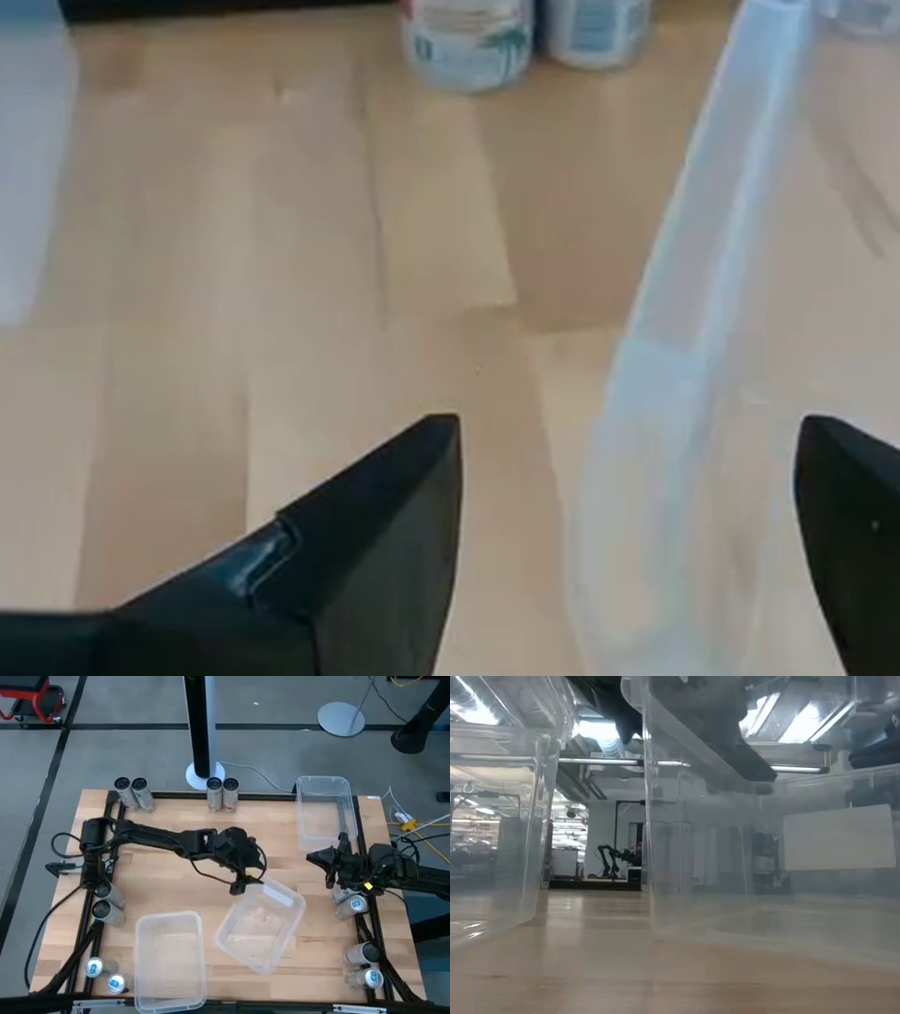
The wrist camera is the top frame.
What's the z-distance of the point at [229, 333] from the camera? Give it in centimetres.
It's roughly 29.8 cm from the lens.
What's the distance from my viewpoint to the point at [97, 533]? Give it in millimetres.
Its depth is about 258 mm.
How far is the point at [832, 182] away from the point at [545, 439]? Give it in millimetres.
They're about 173 mm apart.
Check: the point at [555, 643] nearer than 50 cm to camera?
Yes.
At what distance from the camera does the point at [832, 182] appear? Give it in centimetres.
Somewhere near 33.7 cm.
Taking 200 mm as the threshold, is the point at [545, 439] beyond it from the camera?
Yes.
